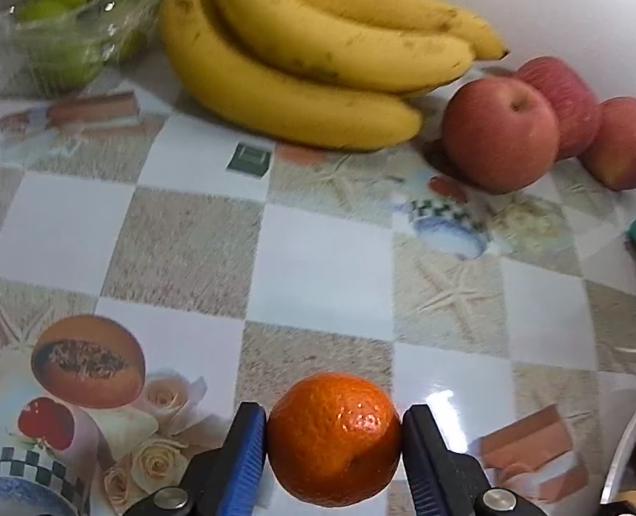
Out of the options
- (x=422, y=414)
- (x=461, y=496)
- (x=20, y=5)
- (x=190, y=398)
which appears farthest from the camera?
(x=20, y=5)

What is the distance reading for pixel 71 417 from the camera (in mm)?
154

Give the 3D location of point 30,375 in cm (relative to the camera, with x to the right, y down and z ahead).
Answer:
(-12.4, 4.8, 15.7)

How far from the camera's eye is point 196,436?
16.3 cm

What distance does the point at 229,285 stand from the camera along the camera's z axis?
7.73 inches

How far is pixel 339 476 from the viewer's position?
0.344 feet

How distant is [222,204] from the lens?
0.712 ft

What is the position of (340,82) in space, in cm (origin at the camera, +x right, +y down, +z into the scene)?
(1.2, -9.6, 23.0)

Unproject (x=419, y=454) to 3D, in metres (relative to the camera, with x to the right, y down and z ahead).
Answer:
(0.024, 0.046, 0.096)

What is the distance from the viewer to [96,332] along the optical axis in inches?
6.83

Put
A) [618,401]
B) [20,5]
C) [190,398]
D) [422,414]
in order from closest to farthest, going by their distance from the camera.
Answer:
[422,414], [190,398], [618,401], [20,5]

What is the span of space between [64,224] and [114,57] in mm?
116

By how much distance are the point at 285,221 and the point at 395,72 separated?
10.2 centimetres

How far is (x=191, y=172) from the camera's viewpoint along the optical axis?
8.80 inches

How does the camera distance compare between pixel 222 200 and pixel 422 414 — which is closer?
pixel 422 414

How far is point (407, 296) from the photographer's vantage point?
21.3cm

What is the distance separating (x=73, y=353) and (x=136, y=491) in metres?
0.064

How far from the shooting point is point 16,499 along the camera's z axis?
0.130 m

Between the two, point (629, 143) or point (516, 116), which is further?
point (629, 143)

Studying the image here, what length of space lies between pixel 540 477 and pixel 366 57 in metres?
0.232

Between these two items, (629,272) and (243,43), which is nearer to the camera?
(243,43)

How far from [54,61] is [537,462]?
13.63 inches

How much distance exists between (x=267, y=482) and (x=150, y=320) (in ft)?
0.276
